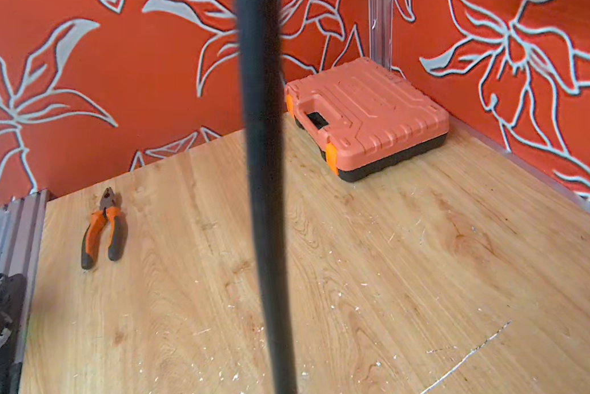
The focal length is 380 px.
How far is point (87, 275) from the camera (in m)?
0.553
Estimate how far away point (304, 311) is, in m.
0.450
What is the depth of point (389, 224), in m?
0.525
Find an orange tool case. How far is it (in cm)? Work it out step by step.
Pixel: (371, 122)
Endpoints: (310, 136), (418, 91)
Span in the image = sqrt((418 - 310)^2 + (136 - 91)^2) = 117 px
Actual span: about 19.5 cm
Distance from the camera = focal length * actual span / span in the image = 380 * 19.5 / 117 = 63.3 cm
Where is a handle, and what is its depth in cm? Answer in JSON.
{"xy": [89, 246], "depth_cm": 57.7}
